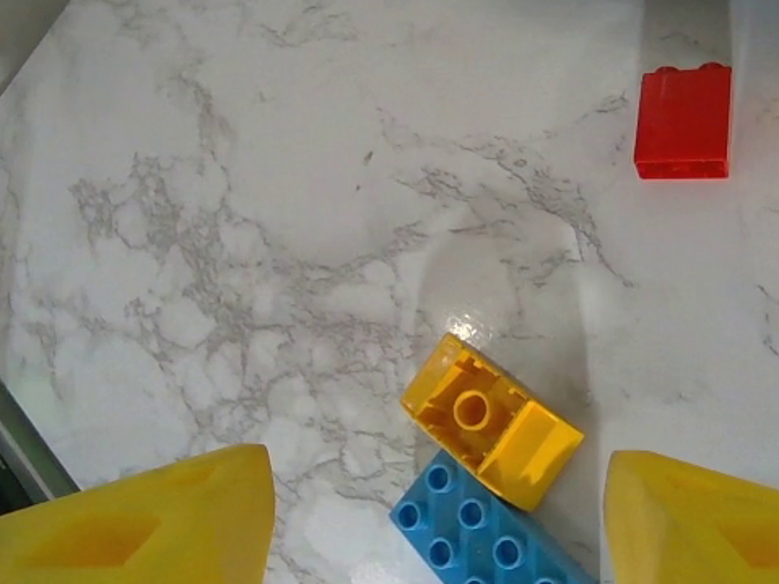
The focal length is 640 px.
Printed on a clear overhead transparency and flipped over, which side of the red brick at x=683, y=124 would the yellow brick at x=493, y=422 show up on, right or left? Right.
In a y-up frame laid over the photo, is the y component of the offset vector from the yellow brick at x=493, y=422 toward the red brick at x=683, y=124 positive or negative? Positive.
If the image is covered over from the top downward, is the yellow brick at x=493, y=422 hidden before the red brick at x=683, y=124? No.
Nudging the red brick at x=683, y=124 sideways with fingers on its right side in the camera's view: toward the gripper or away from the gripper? Toward the gripper.
